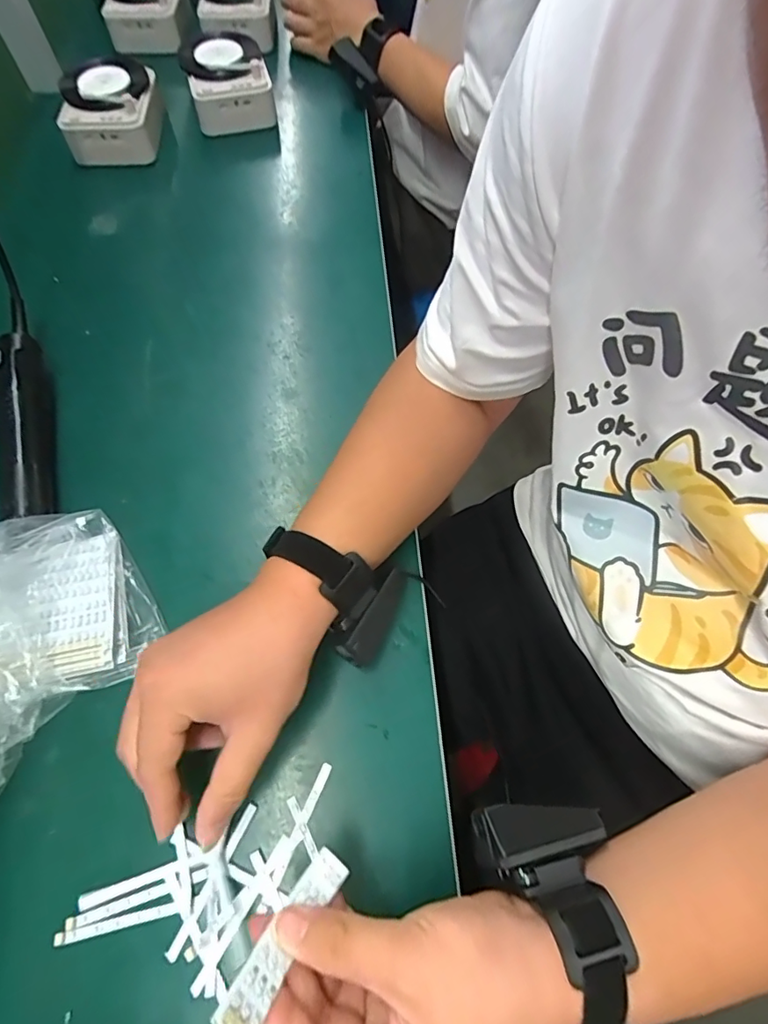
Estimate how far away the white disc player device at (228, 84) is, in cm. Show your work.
Opposite edges: (213, 33), (244, 133)
True size ≈ 13.1 cm
Size in pixels = √((244 - 213)² + (133 - 33)²) = 105 px
Focal length ≈ 510 px
Depth = focal length × true size / size in pixels = 510 × 13.1 / 105 = 63.6 cm
